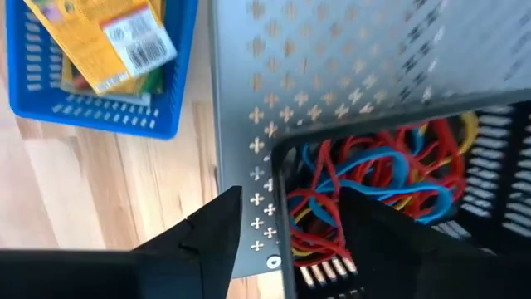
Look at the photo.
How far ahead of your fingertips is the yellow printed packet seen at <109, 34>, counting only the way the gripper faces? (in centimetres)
11.7
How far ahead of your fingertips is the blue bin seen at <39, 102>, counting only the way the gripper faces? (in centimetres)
10.6
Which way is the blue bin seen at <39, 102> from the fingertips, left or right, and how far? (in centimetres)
18.2 left
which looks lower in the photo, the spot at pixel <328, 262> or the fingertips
the spot at pixel <328, 262>
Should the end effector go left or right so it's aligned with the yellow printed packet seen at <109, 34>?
left
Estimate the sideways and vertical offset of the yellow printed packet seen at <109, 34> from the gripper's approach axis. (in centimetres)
12.5 left / 6.7 up
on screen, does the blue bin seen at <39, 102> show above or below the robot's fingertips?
above
